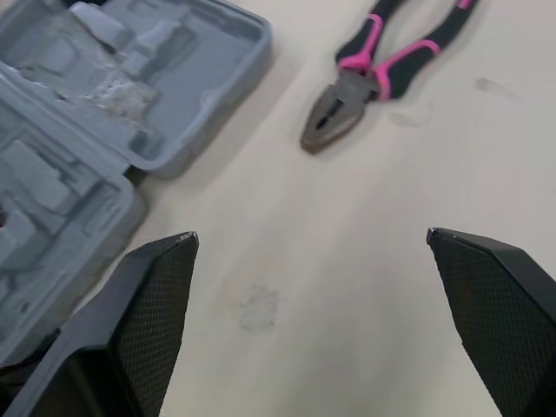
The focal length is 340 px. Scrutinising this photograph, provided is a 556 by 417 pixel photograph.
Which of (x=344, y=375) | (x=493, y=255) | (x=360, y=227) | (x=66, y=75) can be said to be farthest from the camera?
(x=66, y=75)

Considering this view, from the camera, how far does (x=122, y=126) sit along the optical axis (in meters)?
0.218

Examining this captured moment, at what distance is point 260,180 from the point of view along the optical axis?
20.2 cm

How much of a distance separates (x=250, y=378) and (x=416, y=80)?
197 millimetres

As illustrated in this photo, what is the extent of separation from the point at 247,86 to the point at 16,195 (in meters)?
0.159

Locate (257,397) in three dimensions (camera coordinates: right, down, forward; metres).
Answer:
(-0.011, 0.092, 0.165)

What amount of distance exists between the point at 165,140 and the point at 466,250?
180mm

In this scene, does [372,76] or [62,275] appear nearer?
[62,275]

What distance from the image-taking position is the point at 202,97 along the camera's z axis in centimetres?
22.0

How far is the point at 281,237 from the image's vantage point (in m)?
0.190

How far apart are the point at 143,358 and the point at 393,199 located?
156mm

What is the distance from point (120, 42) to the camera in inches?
9.60

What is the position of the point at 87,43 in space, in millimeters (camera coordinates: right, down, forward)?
(-146, -126, 257)

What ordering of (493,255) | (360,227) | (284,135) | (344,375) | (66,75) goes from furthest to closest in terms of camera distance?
(66,75) → (284,135) → (360,227) → (344,375) → (493,255)

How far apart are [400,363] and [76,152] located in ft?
0.709

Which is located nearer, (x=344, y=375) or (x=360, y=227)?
(x=344, y=375)

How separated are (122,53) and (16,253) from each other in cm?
15.1

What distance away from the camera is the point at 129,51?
0.242 m

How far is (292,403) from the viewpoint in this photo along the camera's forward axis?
0.161 meters

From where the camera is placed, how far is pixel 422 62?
0.203 metres

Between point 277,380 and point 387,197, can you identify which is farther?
point 387,197

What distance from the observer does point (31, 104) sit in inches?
9.06

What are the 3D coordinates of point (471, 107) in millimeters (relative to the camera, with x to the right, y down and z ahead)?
(114, -60, 201)
